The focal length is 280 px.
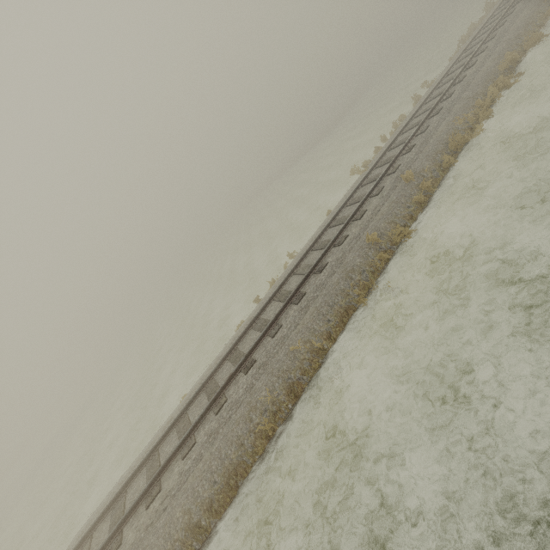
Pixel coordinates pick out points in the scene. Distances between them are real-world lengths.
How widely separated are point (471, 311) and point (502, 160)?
19.7 ft

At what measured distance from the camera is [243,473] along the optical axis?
668 cm

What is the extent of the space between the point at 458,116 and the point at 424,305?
8.83m

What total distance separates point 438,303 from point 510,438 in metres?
3.26

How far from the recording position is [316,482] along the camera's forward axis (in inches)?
233

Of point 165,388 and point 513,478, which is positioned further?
point 165,388

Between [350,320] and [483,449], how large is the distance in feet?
13.5

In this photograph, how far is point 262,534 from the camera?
599 cm

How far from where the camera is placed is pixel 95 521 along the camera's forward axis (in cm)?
853

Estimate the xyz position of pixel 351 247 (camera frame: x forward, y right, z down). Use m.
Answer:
(9.84, 2.72, -1.00)

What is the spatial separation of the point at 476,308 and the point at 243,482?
6.75 metres

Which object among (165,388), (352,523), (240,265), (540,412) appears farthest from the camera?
(240,265)

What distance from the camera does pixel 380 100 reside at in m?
34.3

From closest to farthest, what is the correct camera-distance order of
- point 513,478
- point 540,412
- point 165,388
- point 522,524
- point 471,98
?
1. point 522,524
2. point 513,478
3. point 540,412
4. point 471,98
5. point 165,388

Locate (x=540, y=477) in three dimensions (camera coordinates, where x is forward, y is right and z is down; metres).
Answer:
(3.70, 3.58, 2.72)

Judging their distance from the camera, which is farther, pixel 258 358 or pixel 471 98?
pixel 471 98

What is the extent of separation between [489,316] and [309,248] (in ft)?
23.8

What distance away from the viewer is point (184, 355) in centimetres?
1983

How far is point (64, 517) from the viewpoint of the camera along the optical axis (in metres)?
14.7

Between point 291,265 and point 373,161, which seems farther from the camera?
point 373,161

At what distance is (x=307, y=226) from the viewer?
19.6 meters
